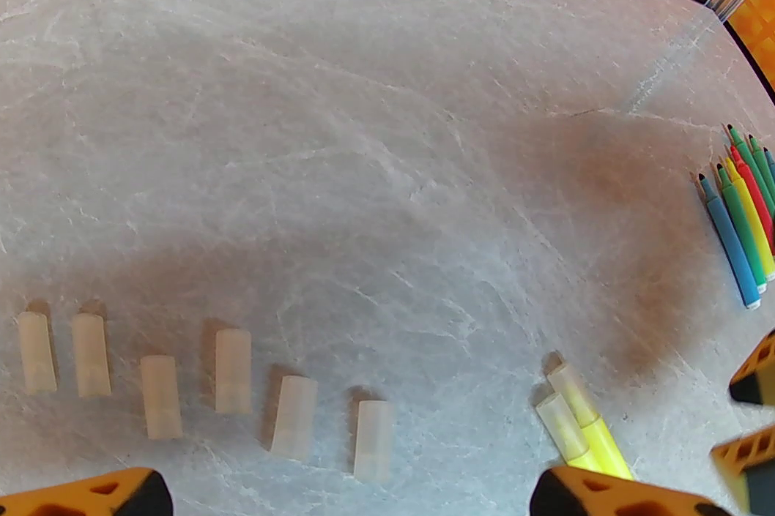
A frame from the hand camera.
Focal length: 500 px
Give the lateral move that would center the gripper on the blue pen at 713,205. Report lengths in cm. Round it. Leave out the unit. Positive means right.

32

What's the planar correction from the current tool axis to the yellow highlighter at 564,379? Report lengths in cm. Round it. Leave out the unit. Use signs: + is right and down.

(13, 8)

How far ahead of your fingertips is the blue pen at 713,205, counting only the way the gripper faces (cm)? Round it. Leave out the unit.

22

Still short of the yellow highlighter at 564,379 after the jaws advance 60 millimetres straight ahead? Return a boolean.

True

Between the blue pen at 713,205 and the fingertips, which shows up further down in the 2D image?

The fingertips

